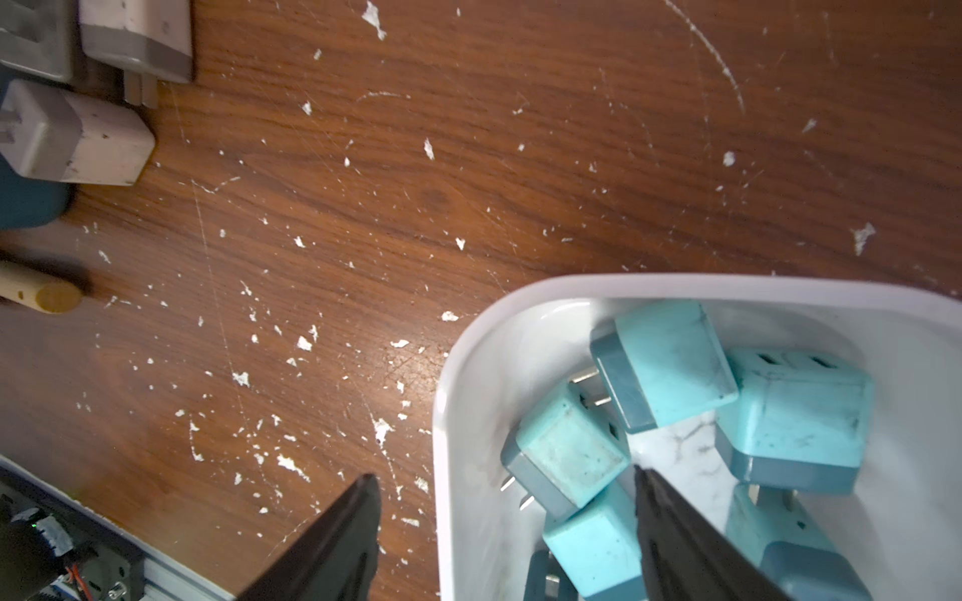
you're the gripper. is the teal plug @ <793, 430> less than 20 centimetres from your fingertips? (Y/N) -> Y
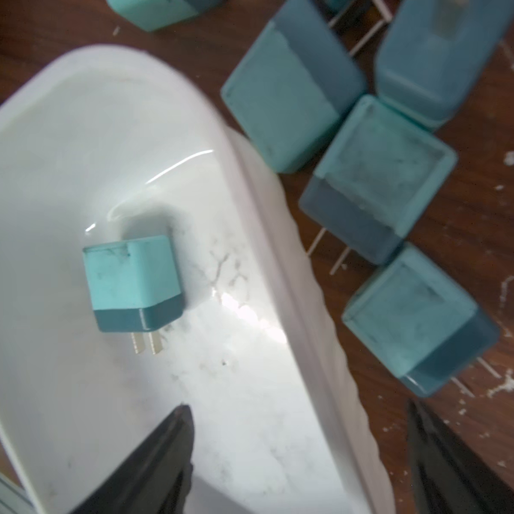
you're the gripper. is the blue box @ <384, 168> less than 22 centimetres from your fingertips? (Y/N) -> Y
